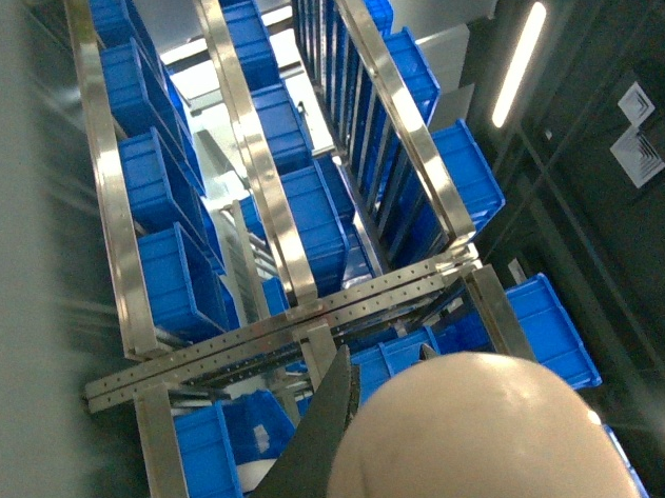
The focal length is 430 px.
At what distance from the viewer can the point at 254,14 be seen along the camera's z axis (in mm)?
1839

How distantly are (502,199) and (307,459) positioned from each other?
4.869ft

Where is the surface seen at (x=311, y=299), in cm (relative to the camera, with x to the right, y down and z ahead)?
(-7.0, 17.2, 143.3)

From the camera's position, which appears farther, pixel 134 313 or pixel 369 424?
pixel 134 313

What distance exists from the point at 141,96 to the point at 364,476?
2005mm

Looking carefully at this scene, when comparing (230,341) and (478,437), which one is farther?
(230,341)

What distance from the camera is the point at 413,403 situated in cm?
7.3

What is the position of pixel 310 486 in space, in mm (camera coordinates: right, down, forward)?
(-3, 36, 63)

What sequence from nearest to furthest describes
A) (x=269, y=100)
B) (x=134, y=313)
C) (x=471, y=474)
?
1. (x=471, y=474)
2. (x=134, y=313)
3. (x=269, y=100)

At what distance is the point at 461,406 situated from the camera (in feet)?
0.23

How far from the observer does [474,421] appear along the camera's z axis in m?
0.07

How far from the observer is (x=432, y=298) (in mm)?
1578

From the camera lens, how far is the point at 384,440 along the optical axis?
7.0cm

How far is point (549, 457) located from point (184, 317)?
5.000ft

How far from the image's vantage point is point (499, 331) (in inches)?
49.19

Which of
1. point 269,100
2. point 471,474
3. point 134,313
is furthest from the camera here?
point 269,100

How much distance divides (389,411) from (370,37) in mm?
1801

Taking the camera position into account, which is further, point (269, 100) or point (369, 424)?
point (269, 100)

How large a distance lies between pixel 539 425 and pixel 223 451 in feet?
4.53

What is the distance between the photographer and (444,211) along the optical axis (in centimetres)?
138.6

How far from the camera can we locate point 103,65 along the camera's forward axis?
1.86m

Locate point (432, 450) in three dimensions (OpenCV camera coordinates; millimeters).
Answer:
(16, 31, 64)

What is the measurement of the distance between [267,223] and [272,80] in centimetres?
72.7
